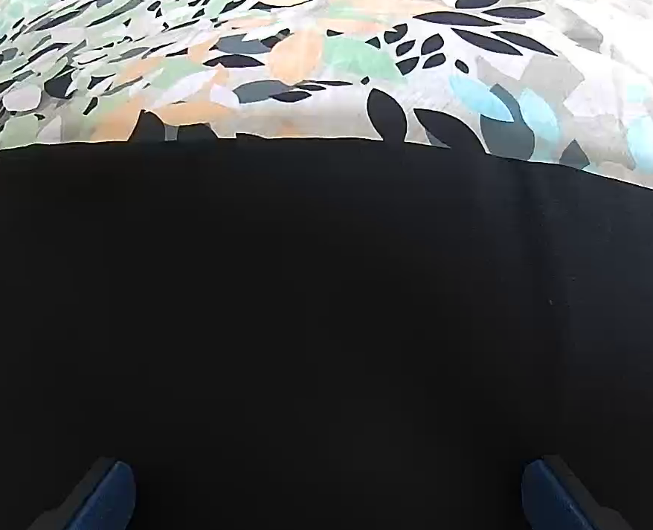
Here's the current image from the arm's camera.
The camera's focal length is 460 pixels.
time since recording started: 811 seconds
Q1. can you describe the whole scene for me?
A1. a plain black surface fills most of the view, with a leaf-patterned fabric in white, green, peach, grey, black and light blue behind it. the tips of a gripper poke in at the bottom corners.

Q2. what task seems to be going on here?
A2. maybe handling fabric or bedding

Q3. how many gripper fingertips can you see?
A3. two

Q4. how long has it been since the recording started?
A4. it's been 811 seconds since the recording started.

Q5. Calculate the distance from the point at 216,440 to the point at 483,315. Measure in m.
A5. 0.079 meters.

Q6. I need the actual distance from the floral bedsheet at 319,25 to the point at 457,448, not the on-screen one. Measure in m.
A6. 0.222 meters.

